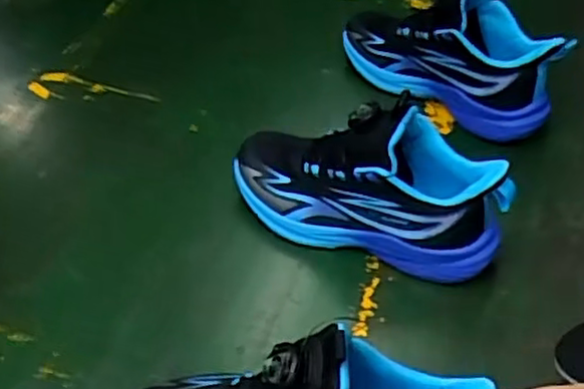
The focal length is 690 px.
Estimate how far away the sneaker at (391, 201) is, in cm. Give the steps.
Edges: (233, 158), (501, 231)
Physical size parallel to the image plane ≈ 22.8 cm
Size in pixels = sqrt((501 - 233)^2 + (231 - 158)^2) = 278 px
Distance = focal length * physical size / size in pixels = 690 * 22.8 / 278 = 56.6 cm
